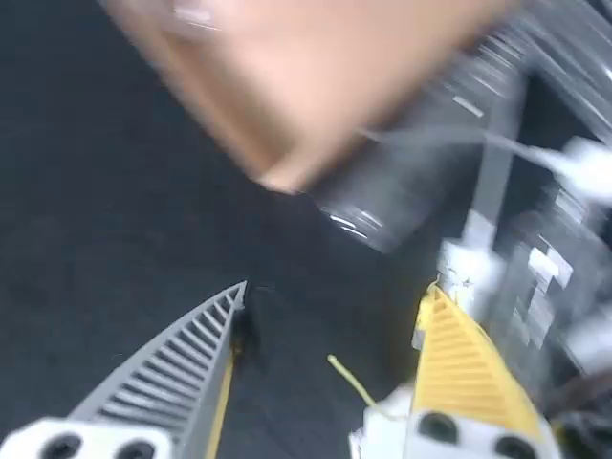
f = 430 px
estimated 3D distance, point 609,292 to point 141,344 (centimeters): 26.7
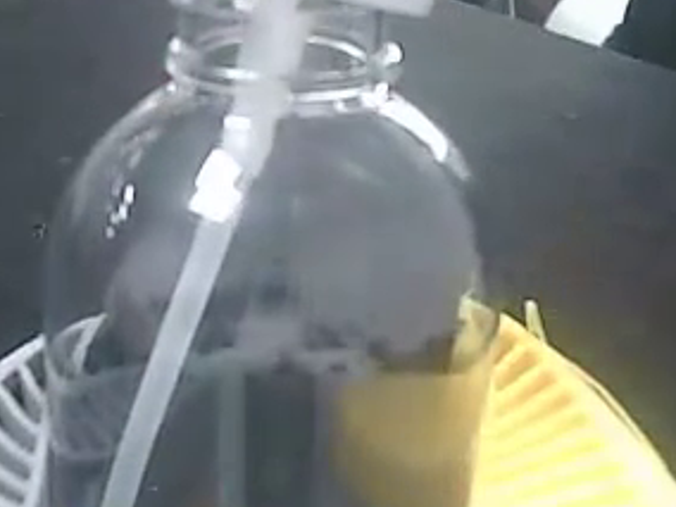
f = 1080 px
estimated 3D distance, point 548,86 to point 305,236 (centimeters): 33.1
